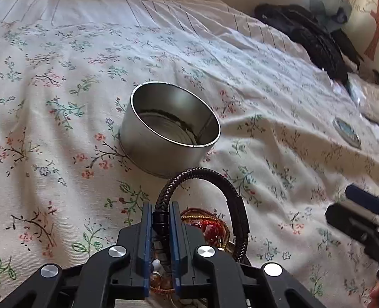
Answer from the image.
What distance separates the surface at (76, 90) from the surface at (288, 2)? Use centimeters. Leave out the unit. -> 141.5
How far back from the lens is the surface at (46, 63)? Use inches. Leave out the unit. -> 10.3
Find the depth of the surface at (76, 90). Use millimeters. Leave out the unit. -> 242
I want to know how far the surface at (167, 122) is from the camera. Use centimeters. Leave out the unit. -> 26.9
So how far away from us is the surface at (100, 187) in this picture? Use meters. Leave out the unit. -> 0.176
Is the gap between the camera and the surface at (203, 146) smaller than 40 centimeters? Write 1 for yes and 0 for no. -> 1
